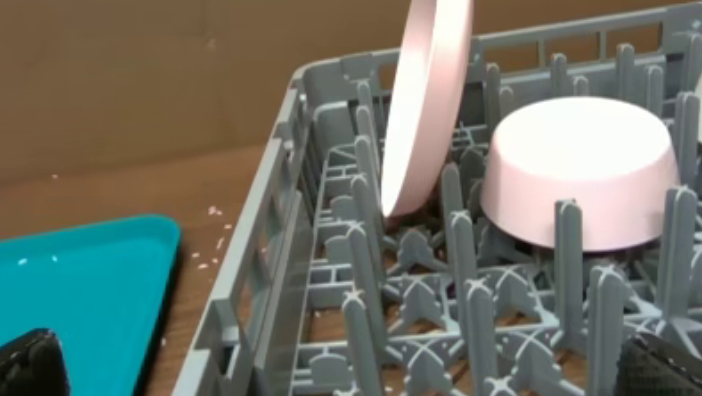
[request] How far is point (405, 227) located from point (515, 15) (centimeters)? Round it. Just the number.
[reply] 29
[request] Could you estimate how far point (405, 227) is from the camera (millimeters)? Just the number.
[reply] 415
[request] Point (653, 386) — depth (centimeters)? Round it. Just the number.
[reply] 9
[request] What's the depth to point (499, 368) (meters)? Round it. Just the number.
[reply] 0.31
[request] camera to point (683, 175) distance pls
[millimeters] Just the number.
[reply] 388
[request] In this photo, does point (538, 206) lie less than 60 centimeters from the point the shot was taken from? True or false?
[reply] True.
